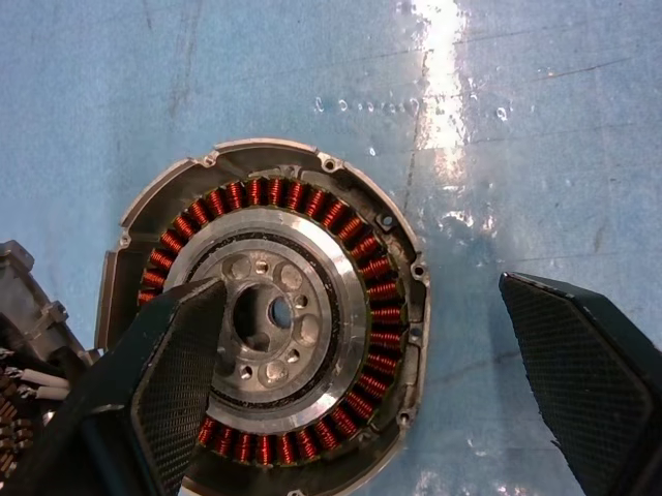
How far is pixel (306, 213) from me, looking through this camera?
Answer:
About 10.6 cm
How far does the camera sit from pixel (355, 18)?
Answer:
About 13.3 cm
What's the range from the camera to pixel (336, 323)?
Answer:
About 10.4 cm
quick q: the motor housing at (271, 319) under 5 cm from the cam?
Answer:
No
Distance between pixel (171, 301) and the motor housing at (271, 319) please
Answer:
About 3.7 cm
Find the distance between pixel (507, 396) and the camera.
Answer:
About 11.3 cm
